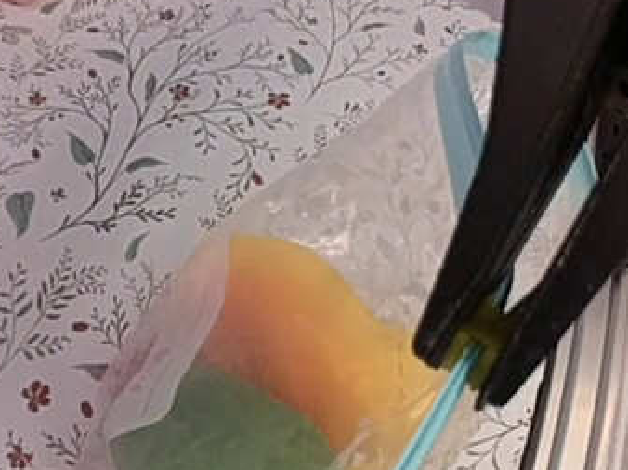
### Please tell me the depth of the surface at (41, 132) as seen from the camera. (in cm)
40.5

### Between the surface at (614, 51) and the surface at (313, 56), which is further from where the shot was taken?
surface at (313, 56)

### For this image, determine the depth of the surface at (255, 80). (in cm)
48.2

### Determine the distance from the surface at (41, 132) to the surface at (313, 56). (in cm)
22.8

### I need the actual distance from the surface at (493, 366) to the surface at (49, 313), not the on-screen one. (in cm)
30.8

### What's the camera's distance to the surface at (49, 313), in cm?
34.3

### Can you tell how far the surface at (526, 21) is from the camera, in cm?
8.5

